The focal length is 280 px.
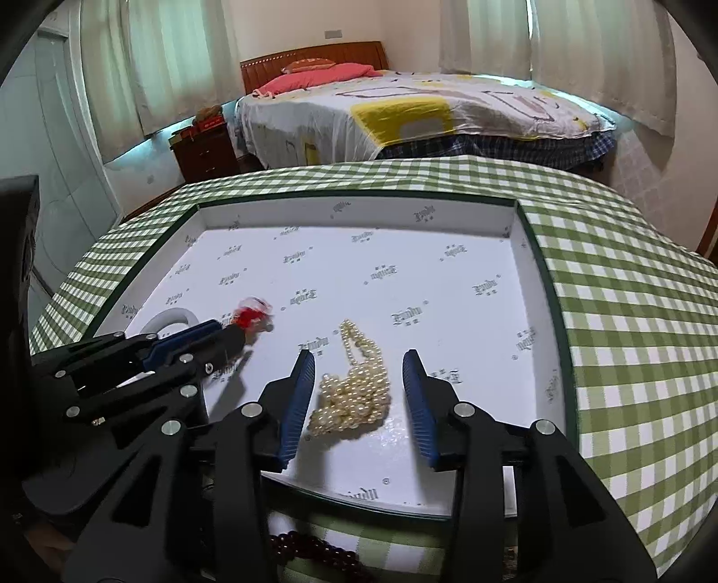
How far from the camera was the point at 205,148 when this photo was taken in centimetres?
162.1

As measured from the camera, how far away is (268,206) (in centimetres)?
25.1

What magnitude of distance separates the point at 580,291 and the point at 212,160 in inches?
87.72

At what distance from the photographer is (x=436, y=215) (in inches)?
8.47

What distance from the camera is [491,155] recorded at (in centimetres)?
56.5

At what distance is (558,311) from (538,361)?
0.100 feet

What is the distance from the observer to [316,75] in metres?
1.548

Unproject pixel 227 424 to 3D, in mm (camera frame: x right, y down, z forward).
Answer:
(-39, 41, 69)

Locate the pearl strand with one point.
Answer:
(354, 390)

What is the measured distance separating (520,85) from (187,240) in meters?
1.823

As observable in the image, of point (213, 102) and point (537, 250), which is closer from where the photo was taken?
point (537, 250)

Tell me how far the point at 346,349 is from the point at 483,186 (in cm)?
29.4

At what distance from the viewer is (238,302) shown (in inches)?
7.66

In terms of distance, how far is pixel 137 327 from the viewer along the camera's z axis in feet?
0.623

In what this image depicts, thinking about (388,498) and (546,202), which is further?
(546,202)

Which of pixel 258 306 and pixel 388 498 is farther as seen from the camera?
pixel 258 306

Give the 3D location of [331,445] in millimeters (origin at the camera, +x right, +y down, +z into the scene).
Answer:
(-13, 75, 118)

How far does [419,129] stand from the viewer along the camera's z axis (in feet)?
1.508
